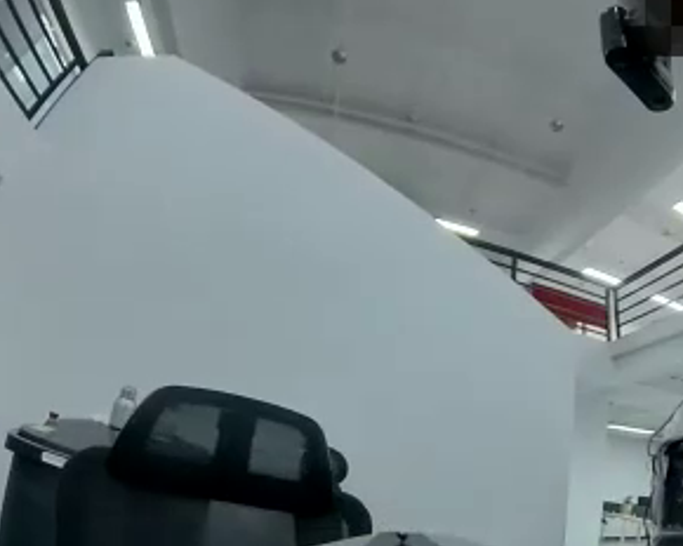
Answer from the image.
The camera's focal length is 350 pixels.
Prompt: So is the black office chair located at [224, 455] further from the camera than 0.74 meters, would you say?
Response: no

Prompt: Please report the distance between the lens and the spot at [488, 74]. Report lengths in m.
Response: 4.50 meters

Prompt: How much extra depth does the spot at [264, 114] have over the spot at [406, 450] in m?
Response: 0.97 meters

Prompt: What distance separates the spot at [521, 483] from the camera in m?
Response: 1.45 meters

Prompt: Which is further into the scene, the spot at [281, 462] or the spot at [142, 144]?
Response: the spot at [142, 144]

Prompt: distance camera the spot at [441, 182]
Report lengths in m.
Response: 6.24 meters

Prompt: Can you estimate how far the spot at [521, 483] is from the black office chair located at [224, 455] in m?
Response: 1.66 meters

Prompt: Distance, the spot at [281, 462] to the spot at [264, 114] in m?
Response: 2.41 meters

